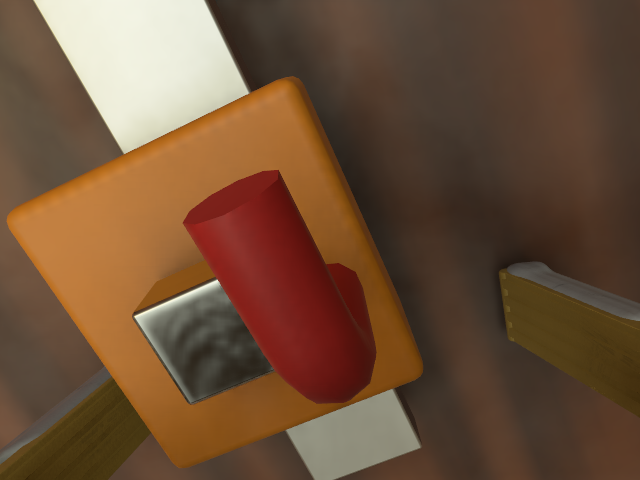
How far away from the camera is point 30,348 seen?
0.164 meters

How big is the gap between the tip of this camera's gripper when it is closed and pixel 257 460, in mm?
57

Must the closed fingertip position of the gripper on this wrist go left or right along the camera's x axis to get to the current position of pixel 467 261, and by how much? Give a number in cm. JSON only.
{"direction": "right", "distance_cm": 4.4}

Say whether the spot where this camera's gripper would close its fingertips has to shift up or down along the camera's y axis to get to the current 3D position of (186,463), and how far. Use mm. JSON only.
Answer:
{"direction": "down", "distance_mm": 18}

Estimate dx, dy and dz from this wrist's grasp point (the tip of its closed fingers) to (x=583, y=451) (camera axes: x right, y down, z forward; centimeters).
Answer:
(9.3, 4.6, 1.1)

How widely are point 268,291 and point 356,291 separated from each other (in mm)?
29

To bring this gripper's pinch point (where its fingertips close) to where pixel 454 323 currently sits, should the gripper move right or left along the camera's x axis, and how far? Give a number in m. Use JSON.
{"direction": "right", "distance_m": 0.042}

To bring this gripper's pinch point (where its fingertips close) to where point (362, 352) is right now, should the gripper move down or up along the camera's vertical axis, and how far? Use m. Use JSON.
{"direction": "up", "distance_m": 0.019}

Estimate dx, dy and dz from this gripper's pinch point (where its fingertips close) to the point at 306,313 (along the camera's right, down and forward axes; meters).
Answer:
(-0.004, -0.024, -0.124)

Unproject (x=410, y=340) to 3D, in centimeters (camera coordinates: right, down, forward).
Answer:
(1.8, 2.0, 10.1)

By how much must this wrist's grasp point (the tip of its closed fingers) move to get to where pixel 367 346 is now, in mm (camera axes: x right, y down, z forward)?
(3, -19, -115)

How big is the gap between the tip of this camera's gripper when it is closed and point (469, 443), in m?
0.067

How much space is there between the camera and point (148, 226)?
9.1cm

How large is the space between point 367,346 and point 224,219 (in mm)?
23

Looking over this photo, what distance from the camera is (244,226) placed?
42mm

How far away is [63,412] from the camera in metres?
0.132

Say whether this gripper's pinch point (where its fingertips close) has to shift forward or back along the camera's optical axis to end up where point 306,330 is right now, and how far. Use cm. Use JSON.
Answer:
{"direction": "back", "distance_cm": 12.3}

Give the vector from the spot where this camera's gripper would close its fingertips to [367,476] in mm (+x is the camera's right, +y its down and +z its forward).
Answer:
(15, 57, 14)

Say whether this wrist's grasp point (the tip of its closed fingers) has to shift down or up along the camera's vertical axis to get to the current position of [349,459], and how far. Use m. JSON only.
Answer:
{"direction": "down", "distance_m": 0.037}
